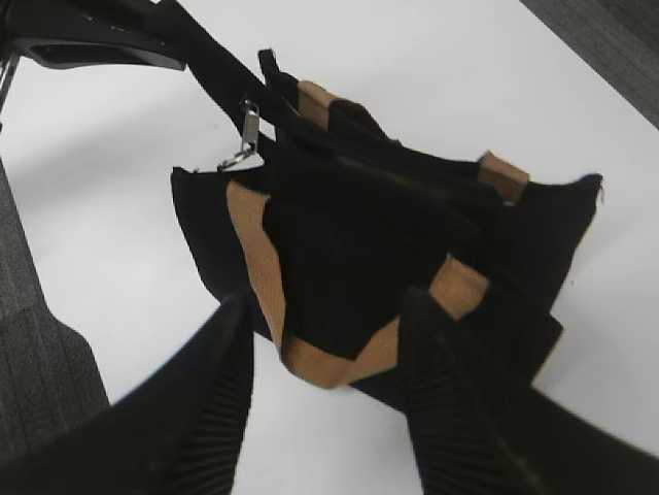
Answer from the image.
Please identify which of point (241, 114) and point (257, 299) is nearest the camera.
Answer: Measured from the camera, the closer of point (241, 114) and point (257, 299) is point (241, 114).
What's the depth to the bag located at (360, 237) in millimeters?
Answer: Seen from the camera, the bag located at (360, 237) lies at a depth of 292 mm.
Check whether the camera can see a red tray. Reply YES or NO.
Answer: NO
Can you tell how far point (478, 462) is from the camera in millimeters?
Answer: Point (478, 462) appears at a camera distance of 68 mm.
